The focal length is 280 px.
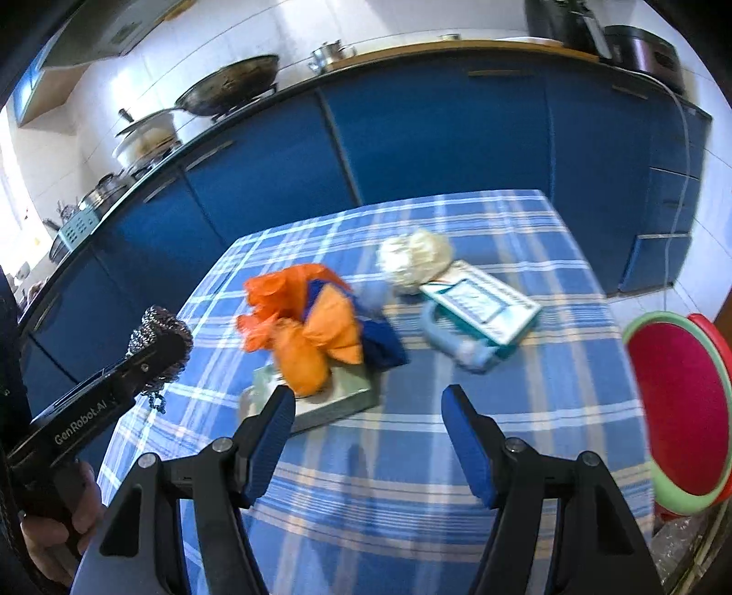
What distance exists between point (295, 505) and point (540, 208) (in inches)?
15.86

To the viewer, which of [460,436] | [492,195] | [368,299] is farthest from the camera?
[492,195]

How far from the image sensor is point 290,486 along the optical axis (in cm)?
16.2

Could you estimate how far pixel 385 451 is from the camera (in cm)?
16.5

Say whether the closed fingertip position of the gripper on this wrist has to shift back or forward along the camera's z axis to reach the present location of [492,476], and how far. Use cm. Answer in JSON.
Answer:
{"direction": "back", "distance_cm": 6.5}

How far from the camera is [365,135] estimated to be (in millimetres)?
473

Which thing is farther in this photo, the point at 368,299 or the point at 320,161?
the point at 320,161

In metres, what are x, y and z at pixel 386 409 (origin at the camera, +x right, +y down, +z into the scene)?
(0.014, 0.063, 0.186)

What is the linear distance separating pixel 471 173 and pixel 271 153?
0.430 m

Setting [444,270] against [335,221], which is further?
[335,221]

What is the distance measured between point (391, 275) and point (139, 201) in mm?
786

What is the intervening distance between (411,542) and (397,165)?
59.5cm

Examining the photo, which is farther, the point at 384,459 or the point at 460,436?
the point at 384,459

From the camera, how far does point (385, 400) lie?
0.627 ft

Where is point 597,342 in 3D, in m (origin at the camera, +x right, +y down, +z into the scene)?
(0.177, 0.019, 0.161)

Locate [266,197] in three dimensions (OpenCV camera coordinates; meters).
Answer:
(-0.233, -0.277, 0.576)

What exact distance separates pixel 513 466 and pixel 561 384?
12.7 cm

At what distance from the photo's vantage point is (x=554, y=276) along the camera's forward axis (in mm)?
216

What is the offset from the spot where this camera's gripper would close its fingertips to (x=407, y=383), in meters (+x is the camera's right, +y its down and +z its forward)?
(0.028, 0.011, 0.066)

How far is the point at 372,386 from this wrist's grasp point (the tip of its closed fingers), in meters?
0.055

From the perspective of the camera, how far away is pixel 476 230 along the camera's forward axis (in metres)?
0.294

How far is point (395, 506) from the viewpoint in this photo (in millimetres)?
138

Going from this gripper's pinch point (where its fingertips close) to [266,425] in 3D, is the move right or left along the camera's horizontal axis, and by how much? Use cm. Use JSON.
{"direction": "left", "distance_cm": 3.6}

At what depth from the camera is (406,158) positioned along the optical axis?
19.86 inches

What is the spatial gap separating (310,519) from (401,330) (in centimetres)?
16.1

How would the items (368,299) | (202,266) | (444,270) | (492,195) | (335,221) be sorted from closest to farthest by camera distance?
(444,270) → (368,299) → (492,195) → (335,221) → (202,266)

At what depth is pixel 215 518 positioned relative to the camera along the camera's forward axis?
0.046 metres
